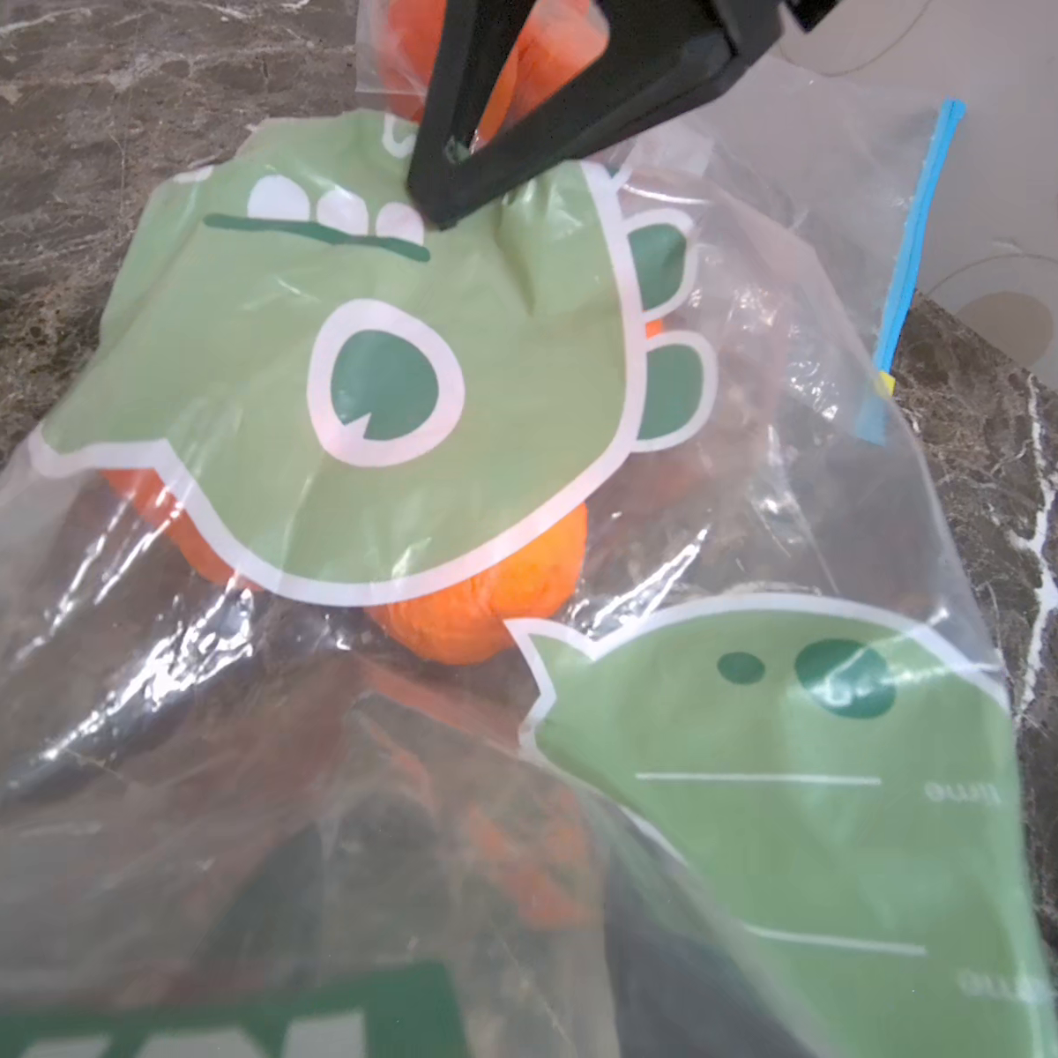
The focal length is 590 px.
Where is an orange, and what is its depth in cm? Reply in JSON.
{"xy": [447, 626], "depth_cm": 14.7}
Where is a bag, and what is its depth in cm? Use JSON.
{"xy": [553, 538], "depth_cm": 14.8}
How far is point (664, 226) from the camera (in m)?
0.171
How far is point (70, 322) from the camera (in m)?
0.227
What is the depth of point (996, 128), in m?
0.375
